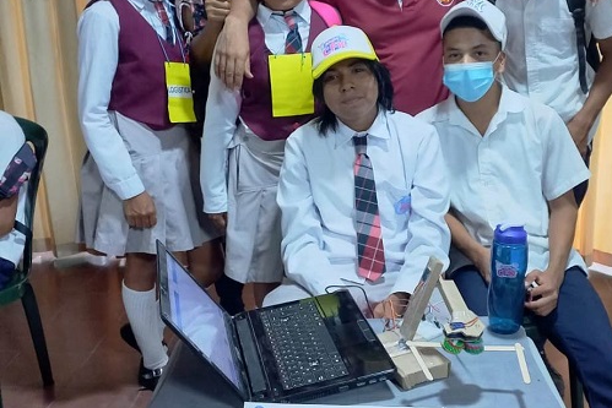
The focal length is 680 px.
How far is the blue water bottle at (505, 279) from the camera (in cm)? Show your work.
Opposite edges: (511, 225), (504, 334)
True span ≈ 22.6 cm
Span in the image = √((511 − 504)² + (334 − 225)²) = 109 px
Distance = focal length × true span / span in the image = 680 × 22.6 / 109 = 141.0 cm
